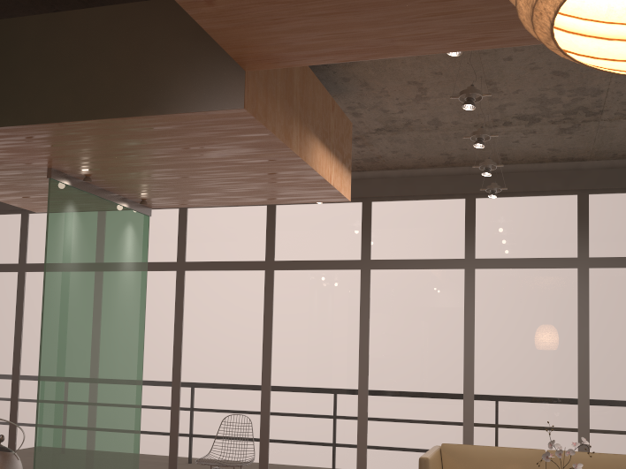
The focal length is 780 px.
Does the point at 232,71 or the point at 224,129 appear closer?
the point at 232,71

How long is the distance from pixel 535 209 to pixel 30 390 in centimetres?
582

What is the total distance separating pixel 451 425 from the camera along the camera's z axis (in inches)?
291

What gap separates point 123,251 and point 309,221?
2.81m

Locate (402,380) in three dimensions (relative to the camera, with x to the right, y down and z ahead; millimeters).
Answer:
(875, 1425, 7580)

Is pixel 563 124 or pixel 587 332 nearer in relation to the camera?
pixel 563 124

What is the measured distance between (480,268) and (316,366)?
1.88 metres

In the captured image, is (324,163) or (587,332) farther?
(587,332)

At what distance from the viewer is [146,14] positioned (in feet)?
12.6

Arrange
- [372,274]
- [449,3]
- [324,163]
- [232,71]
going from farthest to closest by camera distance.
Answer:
[372,274], [324,163], [232,71], [449,3]

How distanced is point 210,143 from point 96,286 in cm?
166

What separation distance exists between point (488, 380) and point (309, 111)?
383 cm

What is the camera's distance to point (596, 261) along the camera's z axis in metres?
7.28

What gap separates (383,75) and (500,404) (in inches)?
139

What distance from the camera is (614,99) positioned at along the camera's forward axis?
576 centimetres

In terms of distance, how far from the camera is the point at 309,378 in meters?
7.83

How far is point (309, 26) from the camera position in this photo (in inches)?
124

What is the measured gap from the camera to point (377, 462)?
24.7ft

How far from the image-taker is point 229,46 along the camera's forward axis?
3353 mm

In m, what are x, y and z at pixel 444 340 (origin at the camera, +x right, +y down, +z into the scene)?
(1.27, 1.03, 7.54)

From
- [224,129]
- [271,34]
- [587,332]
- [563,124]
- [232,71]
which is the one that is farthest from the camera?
[587,332]

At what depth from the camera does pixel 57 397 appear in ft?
15.7

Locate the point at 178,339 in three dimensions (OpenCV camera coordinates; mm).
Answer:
(-1452, 1131, 8290)
